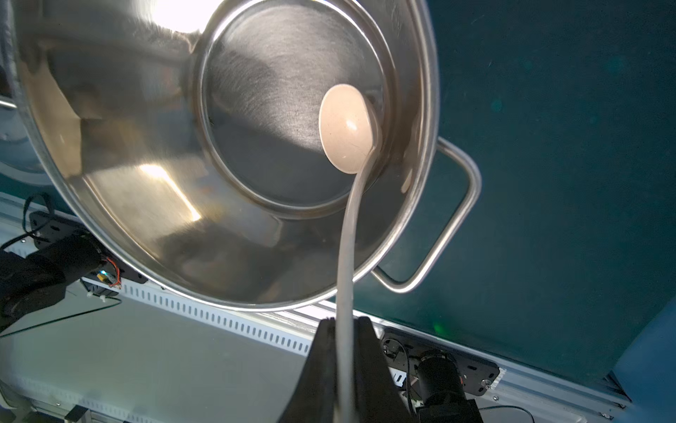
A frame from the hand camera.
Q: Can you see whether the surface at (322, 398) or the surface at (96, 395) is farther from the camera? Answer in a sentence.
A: The surface at (96, 395) is the farther one.
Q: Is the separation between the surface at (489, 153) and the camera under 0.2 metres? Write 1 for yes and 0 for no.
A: 0
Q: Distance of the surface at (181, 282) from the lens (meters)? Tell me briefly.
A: Roughly 0.19 metres from the viewpoint.
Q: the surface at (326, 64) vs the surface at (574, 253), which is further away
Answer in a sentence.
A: My answer is the surface at (574, 253).
